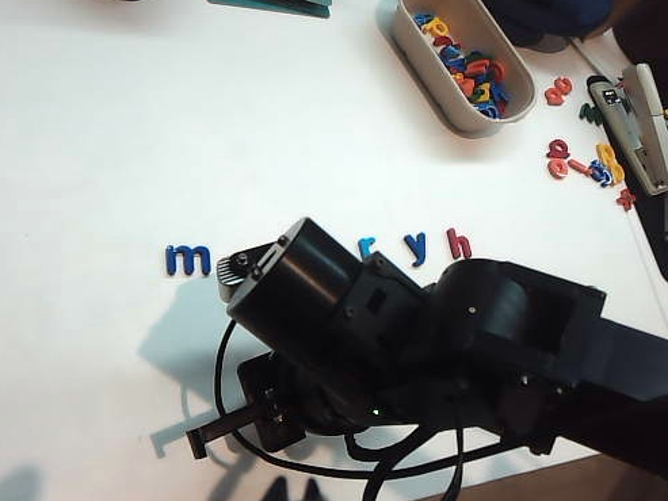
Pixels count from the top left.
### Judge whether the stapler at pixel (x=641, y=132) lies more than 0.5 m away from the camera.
Yes.

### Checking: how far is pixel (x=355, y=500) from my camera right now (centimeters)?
I'd estimate 47.1 cm.

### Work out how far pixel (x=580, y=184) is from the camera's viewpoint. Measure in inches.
About 28.1 in.

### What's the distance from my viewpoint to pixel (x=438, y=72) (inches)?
Estimated at 24.9 in.

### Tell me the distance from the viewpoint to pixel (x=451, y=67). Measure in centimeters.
Depth: 67.9 cm.

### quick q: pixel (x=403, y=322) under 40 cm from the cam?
Yes.

